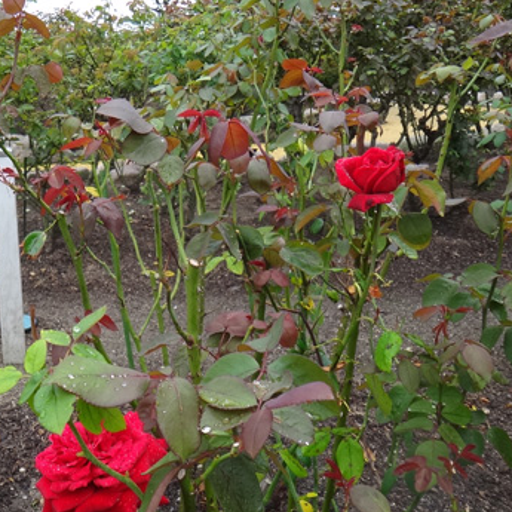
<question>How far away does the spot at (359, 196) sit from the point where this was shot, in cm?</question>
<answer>about 70.3cm</answer>
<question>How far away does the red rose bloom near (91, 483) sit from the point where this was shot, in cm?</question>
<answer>about 69.8cm</answer>
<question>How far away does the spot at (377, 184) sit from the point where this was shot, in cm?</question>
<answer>about 70.4cm</answer>
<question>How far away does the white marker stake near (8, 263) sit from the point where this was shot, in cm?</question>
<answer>about 182.1cm</answer>
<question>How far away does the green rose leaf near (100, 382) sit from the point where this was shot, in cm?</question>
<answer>about 54.0cm</answer>
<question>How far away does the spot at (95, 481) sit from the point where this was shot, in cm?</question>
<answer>about 69.3cm</answer>
